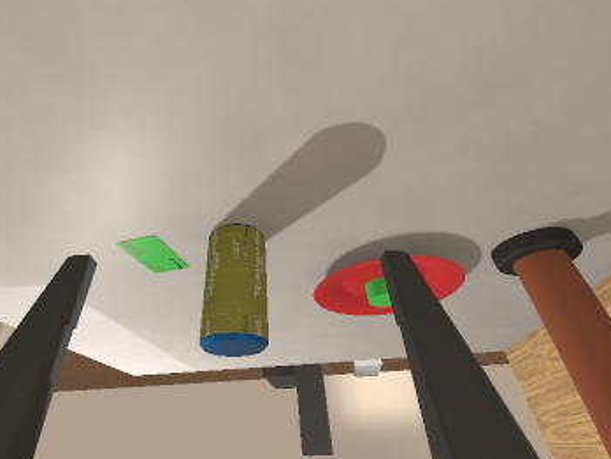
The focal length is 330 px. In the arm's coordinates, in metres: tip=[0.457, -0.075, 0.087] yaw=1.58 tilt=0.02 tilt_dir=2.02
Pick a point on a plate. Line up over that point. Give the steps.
Plate: pixel (355, 284)
Where the gripper would land: (242, 53)
Error right in the image ≈ 0.146 m
Error up in the image ≈ -0.359 m
Image right, in the arm's axes = (cos(yaw), sin(yaw)) = (cos(1.58), sin(1.58)) = (-0.009, 1.000)
Image up, in the arm's axes = (-sin(yaw), cos(yaw)) = (-1.000, -0.009)
Move = error right × image right + error up × image up = 0.146 × (-0.009, 1.000) + (-0.359) × (-1.000, -0.009) = (0.358, 0.149) m
Target = tip + move = (0.457, -0.075) + (0.358, 0.149) = (0.815, 0.074) m
Length of the move = √(0.358² + 0.149²) = 0.388 m
Lined up before the move (within 0.02 m)? 0.388 ≥ 0.02, so no
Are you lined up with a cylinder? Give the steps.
Cylinder: pixel (378, 292)
Where the gripper would land: (242, 53)
Error right in the image ≈ 0.171 m
Error up in the image ≈ -0.345 m
Image right, in the arm's axes = (cos(yaw), sin(yaw)) = (cos(1.58), sin(1.58)) = (-0.009, 1.000)
Image up, in the arm's axes = (-sin(yaw), cos(yaw)) = (-1.000, -0.009)
Move = error right × image right + error up × image up = 0.171 × (-0.009, 1.000) + (-0.345) × (-1.000, -0.009) = (0.343, 0.174) m
Target = tip + move = (0.457, -0.075) + (0.343, 0.174) = (0.800, 0.099) m
Length of the move = √(0.343² + 0.174²) = 0.385 m
Lined up (within 0.02 m)? 0.385 ≥ 0.02, so no
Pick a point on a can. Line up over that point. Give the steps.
Can: pixel (236, 292)
Where the gripper would land: (242, 53)
Error right in the image ≈ -0.016 m
Error up in the image ≈ -0.194 m
Image right, in the arm's axes = (cos(yaw), sin(yaw)) = (cos(1.58), sin(1.58)) = (-0.009, 1.000)
Image up, in the arm's axes = (-sin(yaw), cos(yaw)) = (-1.000, -0.009)
Move = error right × image right + error up × image up = -0.016 × (-0.009, 1.000) + (-0.194) × (-1.000, -0.009) = (0.194, -0.014) m
Target = tip + move = (0.457, -0.075) + (0.194, -0.014) = (0.651, -0.089) m
Length of the move = √(0.194² + (-0.014)²) = 0.195 m
Lined up before the move (within 0.02 m)? 0.195 ≥ 0.02, so no
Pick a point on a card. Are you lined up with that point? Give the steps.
Card: pixel (153, 254)
Where the gripper would land: (242, 53)
Error right in the image ≈ -0.127 m
Error up in the image ≈ -0.260 m
Image right, in the arm's axes = (cos(yaw), sin(yaw)) = (cos(1.58), sin(1.58)) = (-0.009, 1.000)
Image up, in the arm's axes = (-sin(yaw), cos(yaw)) = (-1.000, -0.009)
Move = error right × image right + error up × image up = -0.127 × (-0.009, 1.000) + (-0.260) × (-1.000, -0.009) = (0.261, -0.125) m
Target = tip + move = (0.457, -0.075) + (0.261, -0.125) = (0.718, -0.200) m
Length of the move = √(0.261² + (-0.125)²) = 0.289 m
Lined up (within 0.02 m)? 0.289 ≥ 0.02, so no
